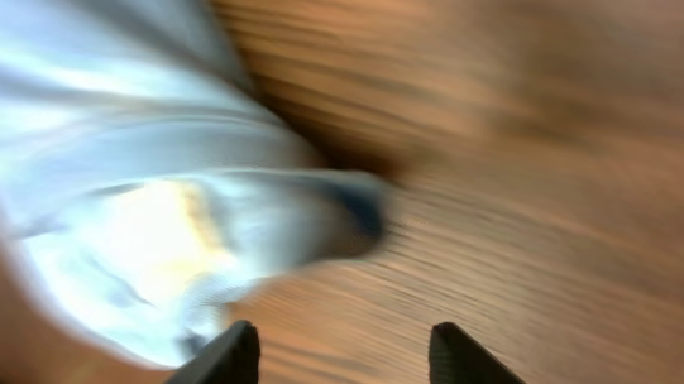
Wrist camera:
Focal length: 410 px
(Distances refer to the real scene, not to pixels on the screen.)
A straight line from the point at (248, 41) to the point at (492, 90) would be three inches long.
In this image, the depth of the point at (465, 186) is roughly five inches.
The point at (100, 302) lies at roughly nine inches from the camera.
In camera coordinates, the point at (248, 41) has a depth of six inches.
Straight-line distance, the point at (100, 302) to the point at (465, 186): eight inches.
From the lens, the point at (492, 90) is about five inches away.
The point at (512, 217) sits five inches from the camera.
The picture puts the point at (297, 36) at a depth of five inches.
